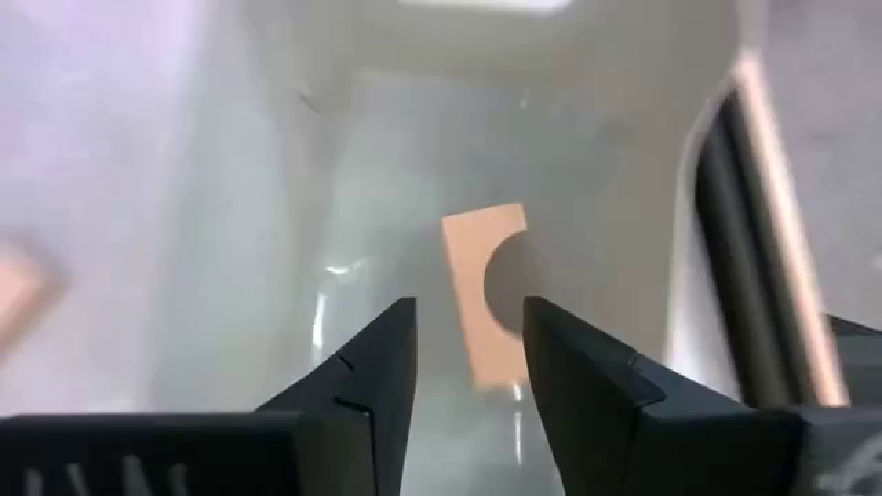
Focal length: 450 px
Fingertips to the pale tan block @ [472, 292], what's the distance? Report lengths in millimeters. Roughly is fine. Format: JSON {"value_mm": 78}
